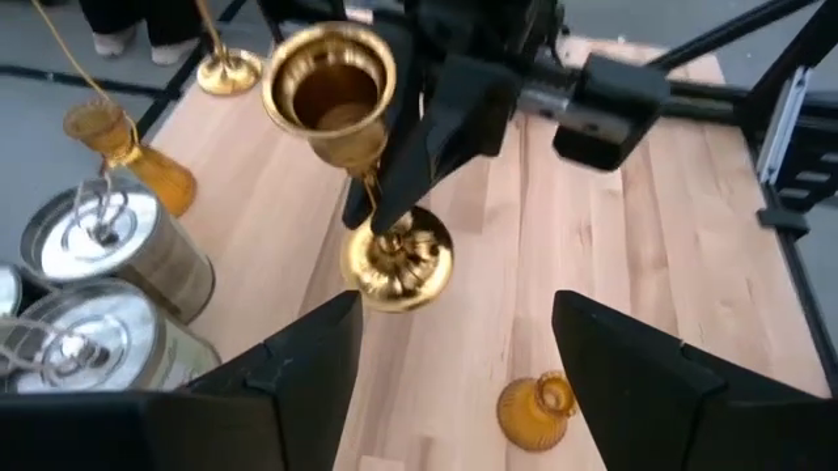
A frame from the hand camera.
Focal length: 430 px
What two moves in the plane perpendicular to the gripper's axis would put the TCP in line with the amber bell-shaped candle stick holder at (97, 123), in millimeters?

246 left, 31 up

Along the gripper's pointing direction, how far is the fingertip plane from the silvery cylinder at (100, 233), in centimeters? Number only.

13.6

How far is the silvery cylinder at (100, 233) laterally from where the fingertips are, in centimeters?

20.0 left

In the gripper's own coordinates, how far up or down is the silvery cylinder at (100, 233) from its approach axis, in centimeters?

2.5 down

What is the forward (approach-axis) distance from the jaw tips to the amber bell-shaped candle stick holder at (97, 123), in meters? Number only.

0.216

